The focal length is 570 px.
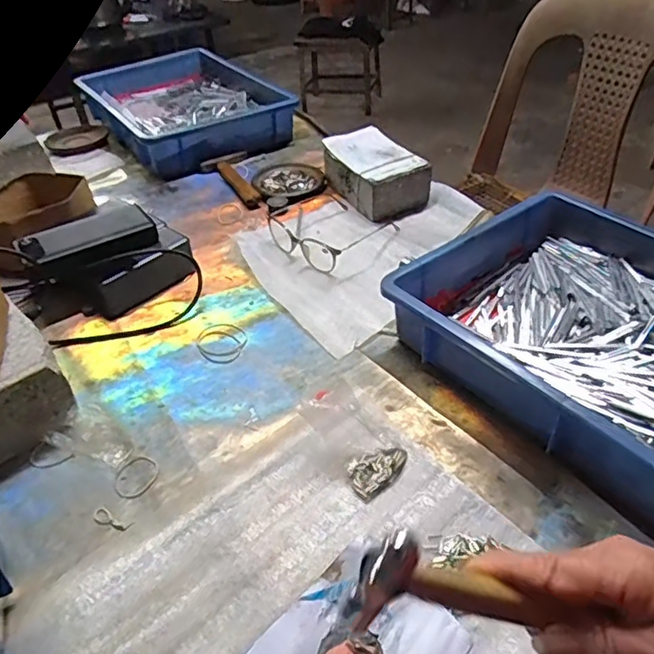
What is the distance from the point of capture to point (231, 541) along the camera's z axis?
1.445ft

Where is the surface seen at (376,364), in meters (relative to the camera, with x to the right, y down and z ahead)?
(0.051, 0.038, 0.587)

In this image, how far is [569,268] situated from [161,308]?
0.472m

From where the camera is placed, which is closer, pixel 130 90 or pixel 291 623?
pixel 291 623

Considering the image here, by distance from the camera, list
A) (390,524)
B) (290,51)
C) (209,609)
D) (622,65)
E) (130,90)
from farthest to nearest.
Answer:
(290,51)
(130,90)
(622,65)
(390,524)
(209,609)

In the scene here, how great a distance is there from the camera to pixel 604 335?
1.835ft

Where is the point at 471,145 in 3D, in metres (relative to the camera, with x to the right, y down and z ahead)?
(0.513, -0.647, 2.023)

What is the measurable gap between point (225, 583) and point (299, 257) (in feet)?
1.369

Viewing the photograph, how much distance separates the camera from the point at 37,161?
0.909 m

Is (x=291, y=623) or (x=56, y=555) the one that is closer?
(x=291, y=623)

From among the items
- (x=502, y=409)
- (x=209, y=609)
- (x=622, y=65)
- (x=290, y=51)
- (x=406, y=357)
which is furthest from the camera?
(x=290, y=51)

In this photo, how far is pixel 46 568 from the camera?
43.6 centimetres

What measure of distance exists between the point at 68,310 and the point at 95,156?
436 millimetres

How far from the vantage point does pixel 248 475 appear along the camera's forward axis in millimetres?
483

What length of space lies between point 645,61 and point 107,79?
95.4cm

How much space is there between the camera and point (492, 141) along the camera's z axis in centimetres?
110.9

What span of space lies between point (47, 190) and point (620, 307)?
0.723 meters

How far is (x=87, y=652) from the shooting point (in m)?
0.368

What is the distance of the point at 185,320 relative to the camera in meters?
0.652

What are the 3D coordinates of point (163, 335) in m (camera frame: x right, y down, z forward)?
(-0.182, 0.009, 0.634)

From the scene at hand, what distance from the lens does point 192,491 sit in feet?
1.558

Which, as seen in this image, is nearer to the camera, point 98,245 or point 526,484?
point 526,484

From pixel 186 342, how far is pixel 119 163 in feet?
1.623
